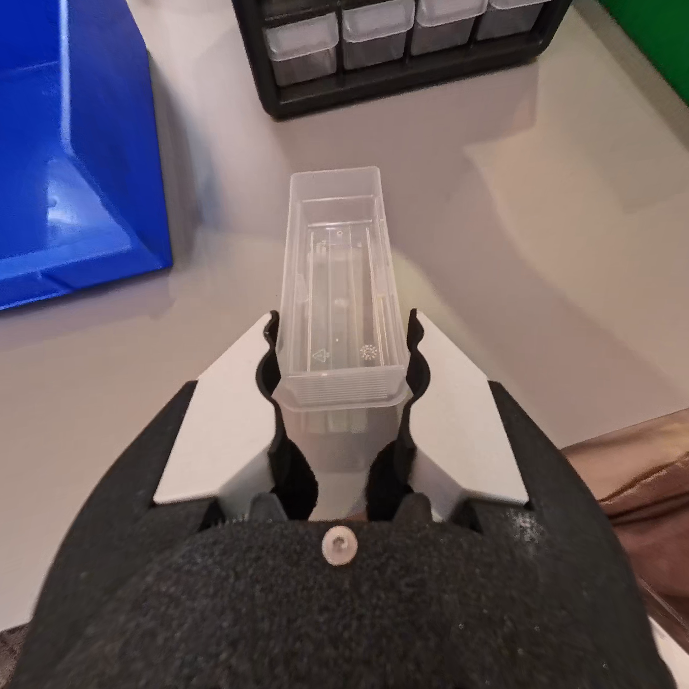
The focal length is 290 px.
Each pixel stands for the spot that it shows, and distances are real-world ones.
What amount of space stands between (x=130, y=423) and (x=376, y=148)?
29.0 centimetres

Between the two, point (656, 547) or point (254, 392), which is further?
point (656, 547)

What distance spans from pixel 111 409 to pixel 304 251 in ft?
0.563

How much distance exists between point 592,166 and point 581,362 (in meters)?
0.172

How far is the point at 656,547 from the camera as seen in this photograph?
191mm

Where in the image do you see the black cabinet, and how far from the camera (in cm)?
(376,93), 26.9 cm

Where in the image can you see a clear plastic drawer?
(337, 276)

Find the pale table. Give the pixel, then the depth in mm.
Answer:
(522, 261), 221 mm

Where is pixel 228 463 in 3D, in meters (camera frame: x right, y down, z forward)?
(-0.027, 0.028, 0.067)

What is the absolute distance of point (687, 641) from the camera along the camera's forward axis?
16.8 centimetres

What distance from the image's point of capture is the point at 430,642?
0.040 metres

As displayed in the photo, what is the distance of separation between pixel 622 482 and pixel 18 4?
0.632 meters

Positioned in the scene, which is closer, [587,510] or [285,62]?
[587,510]

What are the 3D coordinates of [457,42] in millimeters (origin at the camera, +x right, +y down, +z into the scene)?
(98, -263, 251)

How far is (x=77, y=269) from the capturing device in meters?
0.182

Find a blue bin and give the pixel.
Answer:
[74, 168]

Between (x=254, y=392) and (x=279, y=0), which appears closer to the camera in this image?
(x=254, y=392)

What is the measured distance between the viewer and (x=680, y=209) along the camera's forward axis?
0.228m

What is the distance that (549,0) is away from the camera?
228 millimetres

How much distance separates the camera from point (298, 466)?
185 millimetres

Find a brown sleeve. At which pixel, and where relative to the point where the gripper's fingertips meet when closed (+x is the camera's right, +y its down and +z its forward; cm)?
(634, 484), offset (21.5, 11.8, 6.2)

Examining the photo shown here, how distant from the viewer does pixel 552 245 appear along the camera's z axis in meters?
0.223
